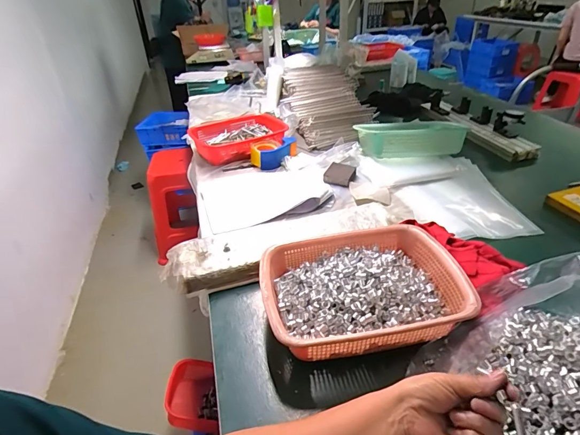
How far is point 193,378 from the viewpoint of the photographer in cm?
112.6

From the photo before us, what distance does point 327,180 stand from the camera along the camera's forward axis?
0.92 meters

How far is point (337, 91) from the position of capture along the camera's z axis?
127.5cm

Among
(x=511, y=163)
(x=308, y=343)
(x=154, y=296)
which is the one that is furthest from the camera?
(x=154, y=296)

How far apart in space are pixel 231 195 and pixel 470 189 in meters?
0.61

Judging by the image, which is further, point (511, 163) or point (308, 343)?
point (511, 163)

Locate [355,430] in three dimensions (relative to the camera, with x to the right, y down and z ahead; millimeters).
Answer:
(66, 212, 358)

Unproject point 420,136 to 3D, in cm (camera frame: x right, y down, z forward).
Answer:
(34.5, -21.4, 94.7)

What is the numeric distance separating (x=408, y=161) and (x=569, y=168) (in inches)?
16.52

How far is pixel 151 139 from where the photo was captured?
6.159 feet

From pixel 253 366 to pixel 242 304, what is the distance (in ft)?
0.39

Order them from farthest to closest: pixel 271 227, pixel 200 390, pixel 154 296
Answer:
1. pixel 154 296
2. pixel 200 390
3. pixel 271 227

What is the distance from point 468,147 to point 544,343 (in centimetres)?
67.3

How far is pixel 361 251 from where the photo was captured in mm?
618

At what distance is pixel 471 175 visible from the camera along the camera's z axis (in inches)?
35.58

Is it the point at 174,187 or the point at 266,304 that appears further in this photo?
the point at 174,187

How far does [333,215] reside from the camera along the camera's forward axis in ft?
2.44

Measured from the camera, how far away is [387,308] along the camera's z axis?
0.52 m

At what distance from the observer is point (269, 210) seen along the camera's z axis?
1.05m

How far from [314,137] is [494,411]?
2.956 ft

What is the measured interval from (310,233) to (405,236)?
180 millimetres

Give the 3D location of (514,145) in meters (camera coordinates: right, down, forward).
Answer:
(0.633, -0.204, 1.010)
